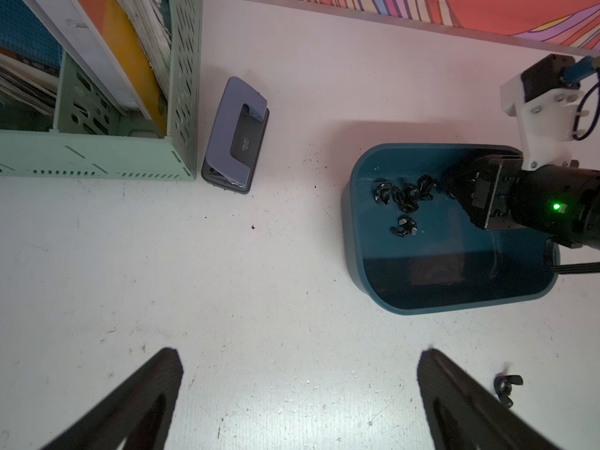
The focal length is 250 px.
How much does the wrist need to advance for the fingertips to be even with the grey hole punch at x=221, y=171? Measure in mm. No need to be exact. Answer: approx. 185 millimetres
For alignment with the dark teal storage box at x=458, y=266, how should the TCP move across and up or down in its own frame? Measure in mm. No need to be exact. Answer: right by 212 millimetres, then down by 111 millimetres
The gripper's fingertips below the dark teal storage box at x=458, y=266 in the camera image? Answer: yes
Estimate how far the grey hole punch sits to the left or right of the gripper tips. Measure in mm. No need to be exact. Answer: left by 77 millimetres
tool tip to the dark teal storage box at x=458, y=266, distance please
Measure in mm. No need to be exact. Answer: approx. 318 millimetres
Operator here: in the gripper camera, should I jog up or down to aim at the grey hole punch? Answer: up
